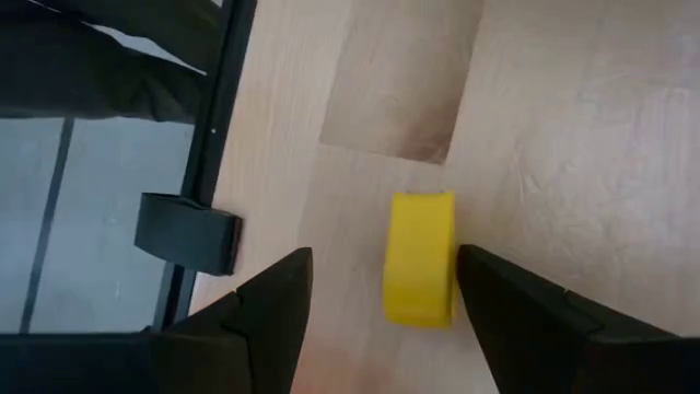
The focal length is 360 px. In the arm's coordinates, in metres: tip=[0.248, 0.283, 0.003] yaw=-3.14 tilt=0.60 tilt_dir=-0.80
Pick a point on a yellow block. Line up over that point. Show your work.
Yellow block: at (419, 259)
Going straight down, the gripper lands at: (386, 260)
Gap right in the picture ≈ 0.012 m
Gap up in the picture ≈ 0.001 m
Picture right, in the arm's axes = (cos(yaw), sin(yaw)) = (cos(-3.14), sin(-3.14)) = (-1.000, -0.002)
Picture up, in the arm's axes = (-sin(yaw), cos(yaw)) = (0.002, -1.000)
Move = gap right × picture right + gap up × picture up = 0.012 × (-1.000, -0.002) + 0.001 × (0.002, -1.000) = (-0.012, -0.001) m
Target = tip + move = (0.248, 0.283) + (-0.012, -0.001) = (0.236, 0.282) m
Distance to move = √((-0.012)² + (-0.001)²) = 0.012 m
Lined up to begin with (within 0.02 m)? 0.012 < 0.02, so yes
